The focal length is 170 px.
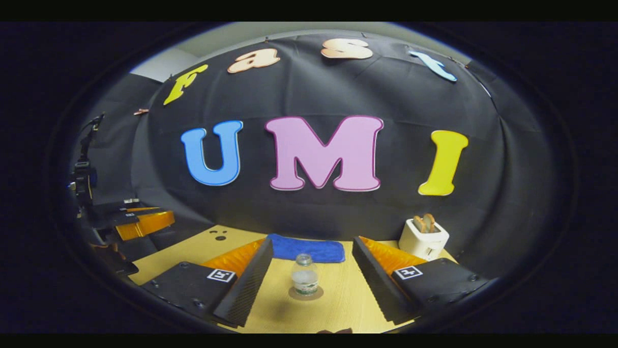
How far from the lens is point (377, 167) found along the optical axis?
21.64 inches

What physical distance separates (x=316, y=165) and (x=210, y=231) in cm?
71.4

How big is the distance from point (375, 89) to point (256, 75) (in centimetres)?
47.5

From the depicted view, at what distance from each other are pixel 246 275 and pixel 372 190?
55.2 centimetres

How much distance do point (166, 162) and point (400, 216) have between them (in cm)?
112.5

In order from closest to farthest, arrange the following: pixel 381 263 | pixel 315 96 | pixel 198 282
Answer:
1. pixel 198 282
2. pixel 381 263
3. pixel 315 96

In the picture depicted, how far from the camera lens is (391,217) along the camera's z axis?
576mm

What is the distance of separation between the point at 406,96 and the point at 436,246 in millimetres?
619

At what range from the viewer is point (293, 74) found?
21.34 inches

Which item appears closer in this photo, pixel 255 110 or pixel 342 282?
pixel 342 282

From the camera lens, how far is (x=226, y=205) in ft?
2.21

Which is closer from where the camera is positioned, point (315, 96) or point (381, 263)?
point (381, 263)

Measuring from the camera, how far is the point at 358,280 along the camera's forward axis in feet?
1.42

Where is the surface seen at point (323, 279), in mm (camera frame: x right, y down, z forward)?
(50, 391, 450)

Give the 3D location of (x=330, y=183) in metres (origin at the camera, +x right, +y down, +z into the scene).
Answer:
(0.075, 0.037, 0.583)

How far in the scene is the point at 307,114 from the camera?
1.816 feet

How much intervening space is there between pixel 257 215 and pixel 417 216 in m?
0.67

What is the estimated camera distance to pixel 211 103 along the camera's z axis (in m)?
0.61

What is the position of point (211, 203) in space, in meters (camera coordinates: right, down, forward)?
(-0.460, 0.142, 0.686)

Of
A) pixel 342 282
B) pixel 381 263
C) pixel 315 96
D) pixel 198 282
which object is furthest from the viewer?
pixel 315 96

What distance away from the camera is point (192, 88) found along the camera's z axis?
63.5 centimetres

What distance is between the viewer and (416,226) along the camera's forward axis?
0.54 meters
